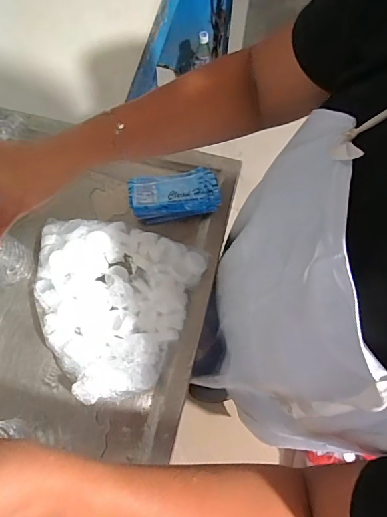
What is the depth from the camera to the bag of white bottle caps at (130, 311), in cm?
49.5
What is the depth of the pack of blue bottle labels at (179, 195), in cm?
55.0
